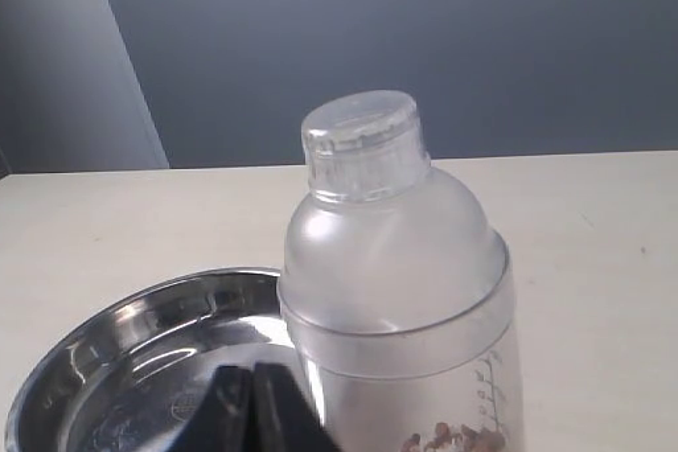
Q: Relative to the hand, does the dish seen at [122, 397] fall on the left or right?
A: Left
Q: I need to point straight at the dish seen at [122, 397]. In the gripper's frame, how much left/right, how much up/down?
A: 7.3 cm to the left and 14.0 cm down
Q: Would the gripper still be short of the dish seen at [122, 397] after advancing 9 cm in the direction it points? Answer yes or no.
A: Yes
